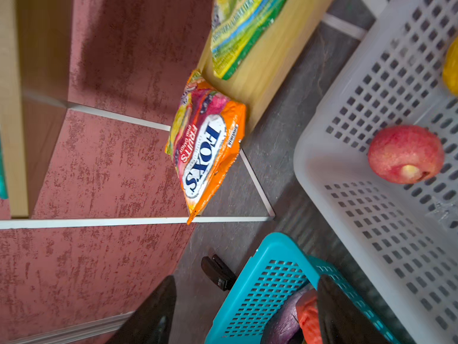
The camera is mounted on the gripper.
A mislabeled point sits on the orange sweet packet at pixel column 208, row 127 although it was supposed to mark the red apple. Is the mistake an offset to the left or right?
left

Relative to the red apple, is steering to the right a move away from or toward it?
toward

